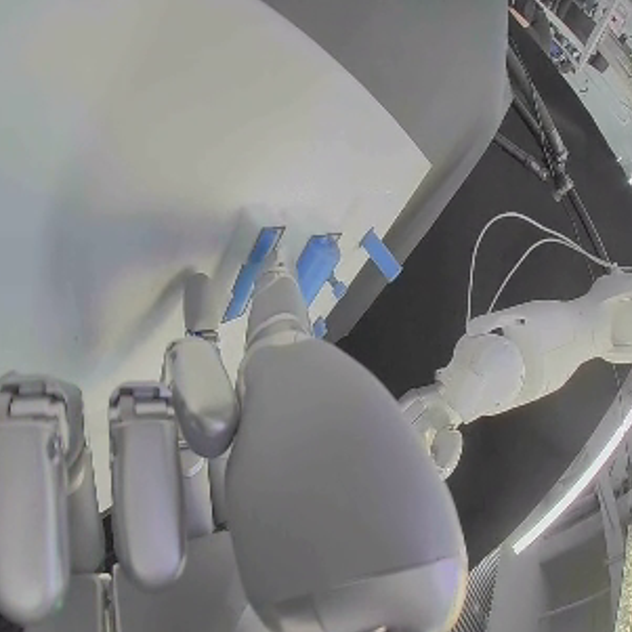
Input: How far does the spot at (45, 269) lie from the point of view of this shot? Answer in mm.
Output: 59 millimeters.
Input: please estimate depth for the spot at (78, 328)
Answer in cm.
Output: 8.3 centimeters.
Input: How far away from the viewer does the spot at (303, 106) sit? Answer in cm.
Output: 11.0 centimeters.
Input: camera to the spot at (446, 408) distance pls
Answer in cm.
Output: 38.1 centimeters.
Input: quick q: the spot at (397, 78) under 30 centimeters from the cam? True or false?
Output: True.
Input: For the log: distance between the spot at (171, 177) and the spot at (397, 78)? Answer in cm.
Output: 14.2 centimeters.
